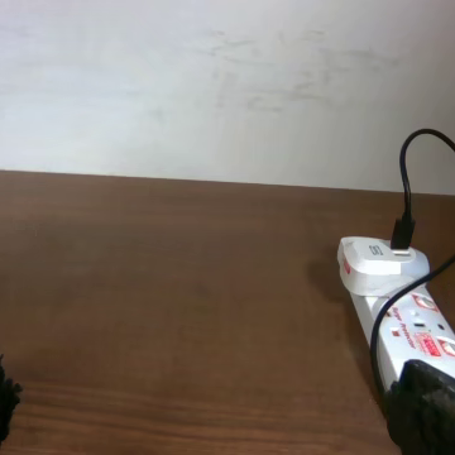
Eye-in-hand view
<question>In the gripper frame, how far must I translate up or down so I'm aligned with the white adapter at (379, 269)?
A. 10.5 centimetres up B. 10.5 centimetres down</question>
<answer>B</answer>
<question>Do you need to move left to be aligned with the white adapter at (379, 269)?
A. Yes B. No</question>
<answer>B</answer>
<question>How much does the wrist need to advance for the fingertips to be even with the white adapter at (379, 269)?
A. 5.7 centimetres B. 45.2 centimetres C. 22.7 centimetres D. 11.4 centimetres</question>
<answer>C</answer>
